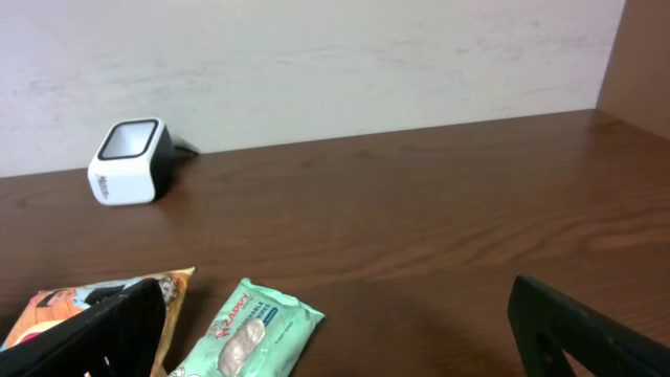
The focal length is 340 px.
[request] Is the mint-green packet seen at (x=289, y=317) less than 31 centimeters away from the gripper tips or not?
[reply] Yes.
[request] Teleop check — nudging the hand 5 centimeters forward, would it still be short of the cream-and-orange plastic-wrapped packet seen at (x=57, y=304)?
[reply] Yes.
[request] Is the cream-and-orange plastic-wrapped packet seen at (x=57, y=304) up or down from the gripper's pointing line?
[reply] Down.
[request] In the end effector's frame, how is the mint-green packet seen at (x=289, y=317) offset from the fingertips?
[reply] Left 3.4 centimeters / down 12.9 centimeters / forward 12.4 centimeters.
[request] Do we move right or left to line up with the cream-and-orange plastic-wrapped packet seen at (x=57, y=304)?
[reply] Left.
